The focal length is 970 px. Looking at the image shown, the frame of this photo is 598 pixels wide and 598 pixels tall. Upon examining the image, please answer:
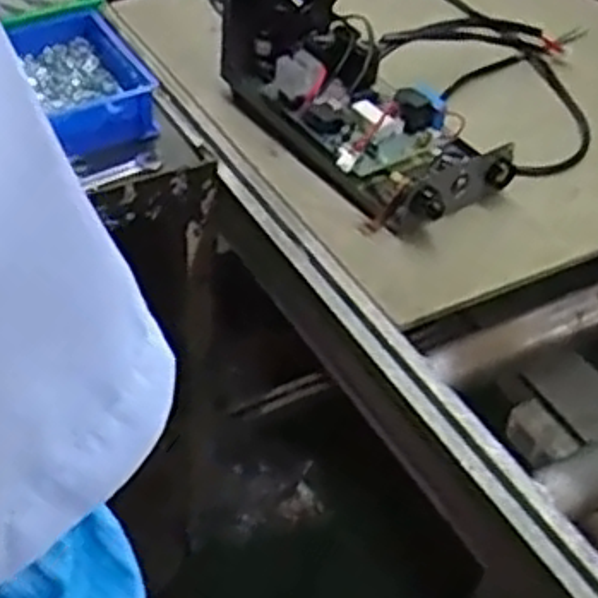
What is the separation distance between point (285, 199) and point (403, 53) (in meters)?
0.266

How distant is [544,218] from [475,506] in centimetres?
39.7

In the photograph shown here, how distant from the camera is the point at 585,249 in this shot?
99.0 cm

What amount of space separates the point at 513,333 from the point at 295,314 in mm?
214

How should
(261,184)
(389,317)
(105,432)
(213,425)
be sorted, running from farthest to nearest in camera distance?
(213,425)
(261,184)
(389,317)
(105,432)

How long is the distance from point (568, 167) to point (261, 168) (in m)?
0.339

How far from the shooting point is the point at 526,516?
73.7 centimetres

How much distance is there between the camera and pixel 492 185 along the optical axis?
1039mm

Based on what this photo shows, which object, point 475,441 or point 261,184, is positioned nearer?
point 475,441

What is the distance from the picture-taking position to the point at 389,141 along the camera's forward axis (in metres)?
1.056

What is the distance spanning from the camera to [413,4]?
1.411 m

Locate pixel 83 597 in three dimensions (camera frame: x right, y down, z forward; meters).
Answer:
(-0.075, 0.104, 0.332)

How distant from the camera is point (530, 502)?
0.750m

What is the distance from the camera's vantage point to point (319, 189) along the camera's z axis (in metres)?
1.046

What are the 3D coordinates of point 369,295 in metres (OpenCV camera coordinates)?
(0.066, -0.003, 0.918)

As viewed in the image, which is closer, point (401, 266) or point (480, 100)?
point (401, 266)

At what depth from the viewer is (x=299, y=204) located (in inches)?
40.28

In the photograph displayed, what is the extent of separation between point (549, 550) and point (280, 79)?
2.014ft

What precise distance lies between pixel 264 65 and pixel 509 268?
0.398m

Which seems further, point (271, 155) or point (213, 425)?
point (213, 425)

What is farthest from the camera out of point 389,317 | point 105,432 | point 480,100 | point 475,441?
point 480,100

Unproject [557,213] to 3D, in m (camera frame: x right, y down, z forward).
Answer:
(0.280, -0.093, 1.075)

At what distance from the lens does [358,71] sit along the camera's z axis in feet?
3.721
